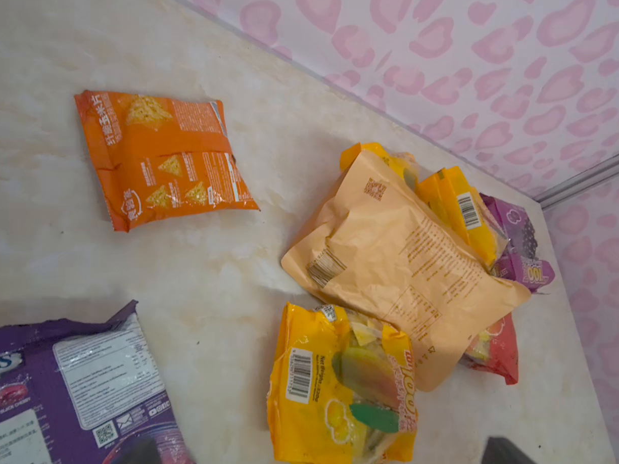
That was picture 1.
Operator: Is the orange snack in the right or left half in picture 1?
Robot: left
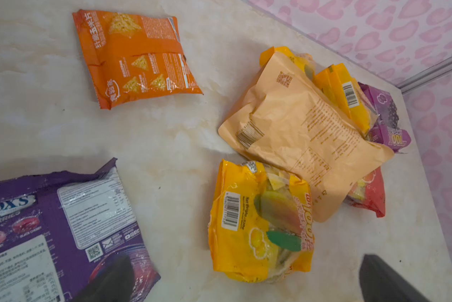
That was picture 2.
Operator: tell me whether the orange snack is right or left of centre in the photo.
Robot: left
